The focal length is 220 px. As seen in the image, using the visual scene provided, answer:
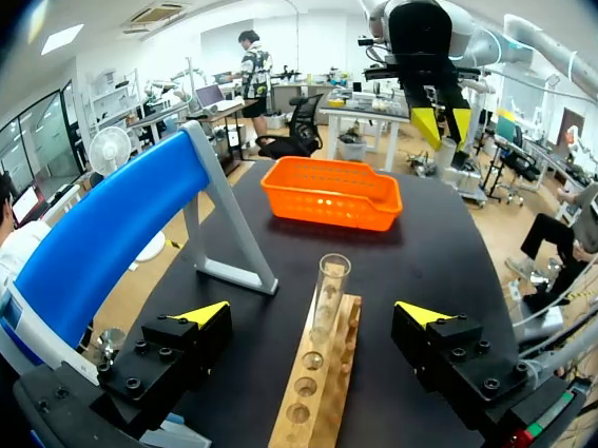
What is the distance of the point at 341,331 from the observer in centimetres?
28.9

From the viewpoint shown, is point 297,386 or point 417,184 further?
point 417,184

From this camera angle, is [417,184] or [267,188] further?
[417,184]

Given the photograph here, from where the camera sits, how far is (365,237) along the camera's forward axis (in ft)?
1.49

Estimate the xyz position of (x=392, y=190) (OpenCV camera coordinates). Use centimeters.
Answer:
(22.5, -8.2, 50.3)

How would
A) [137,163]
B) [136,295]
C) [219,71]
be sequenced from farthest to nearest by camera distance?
[219,71], [136,295], [137,163]

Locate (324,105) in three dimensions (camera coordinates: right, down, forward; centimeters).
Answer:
(19.1, -93.6, 159.2)

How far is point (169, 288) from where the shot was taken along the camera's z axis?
363mm

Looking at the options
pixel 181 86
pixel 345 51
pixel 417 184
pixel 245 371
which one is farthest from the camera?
pixel 345 51

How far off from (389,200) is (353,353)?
0.38 meters

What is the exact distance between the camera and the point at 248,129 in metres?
3.66

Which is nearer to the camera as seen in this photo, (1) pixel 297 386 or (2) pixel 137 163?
(2) pixel 137 163

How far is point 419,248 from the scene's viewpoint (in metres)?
0.42

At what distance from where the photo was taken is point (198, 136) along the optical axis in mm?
213

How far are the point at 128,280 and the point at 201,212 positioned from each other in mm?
888

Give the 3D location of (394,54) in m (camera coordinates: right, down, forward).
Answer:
(0.099, -0.182, 0.171)

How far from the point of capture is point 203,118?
5.287 ft

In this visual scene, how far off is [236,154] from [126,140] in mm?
1600

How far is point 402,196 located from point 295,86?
12.121 ft

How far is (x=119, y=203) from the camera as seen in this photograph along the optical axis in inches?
5.45

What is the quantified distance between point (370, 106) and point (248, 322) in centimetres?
177.6

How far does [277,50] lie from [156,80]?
342.0 cm

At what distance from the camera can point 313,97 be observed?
172.7cm
